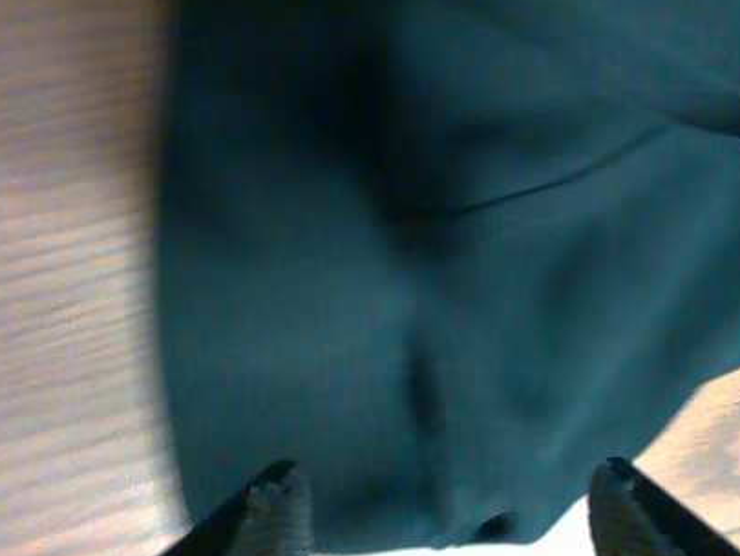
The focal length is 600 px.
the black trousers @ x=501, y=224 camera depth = 16.6 centimeters
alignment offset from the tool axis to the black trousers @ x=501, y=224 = right 1.5 centimeters, then up 1.3 centimeters
